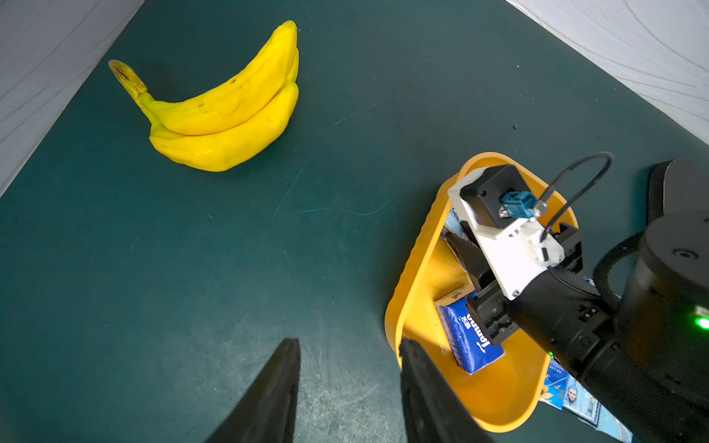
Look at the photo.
| lateral and vertical TCP move to the shallow yellow-orange plastic storage box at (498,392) (centimeters) | right: 15.9, down: 19.2 |
| the shallow yellow-orange plastic storage box distance along gripper axis (centimeters) | 9.6 |
